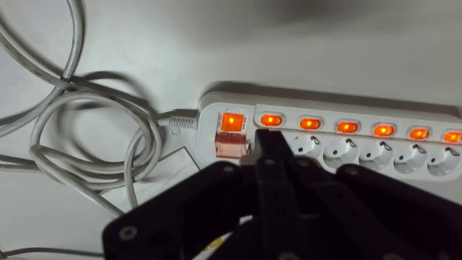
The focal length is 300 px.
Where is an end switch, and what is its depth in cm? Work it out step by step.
Location: (232, 121)
Edge pixels: (221, 121), (243, 123)
Apparent size = √((243 - 221)² + (123 - 121)²) = 22 px
Actual size ≈ 2.3 cm
Distance = focal length · actual size / apparent size = 300 · 2.3 / 22 = 31.4 cm
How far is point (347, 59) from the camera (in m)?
0.326
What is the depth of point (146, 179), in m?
0.365
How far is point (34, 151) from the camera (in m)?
0.308
